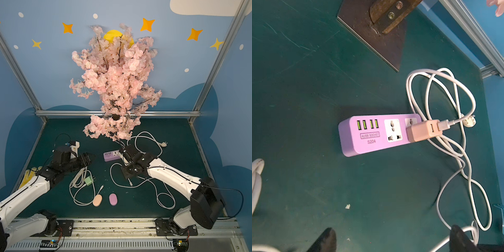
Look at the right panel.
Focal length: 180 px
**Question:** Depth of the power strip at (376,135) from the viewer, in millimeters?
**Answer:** Approximately 251 millimeters.

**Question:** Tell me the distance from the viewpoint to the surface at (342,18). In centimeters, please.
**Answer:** Approximately 29.1 centimeters.

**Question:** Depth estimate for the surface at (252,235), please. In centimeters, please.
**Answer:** Approximately 17.4 centimeters.

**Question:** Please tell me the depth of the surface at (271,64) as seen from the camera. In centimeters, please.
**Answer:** Approximately 21.6 centimeters.

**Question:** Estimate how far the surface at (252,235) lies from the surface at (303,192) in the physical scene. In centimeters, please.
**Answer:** Approximately 5.4 centimeters.

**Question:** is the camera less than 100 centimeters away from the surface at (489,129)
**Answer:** Yes.

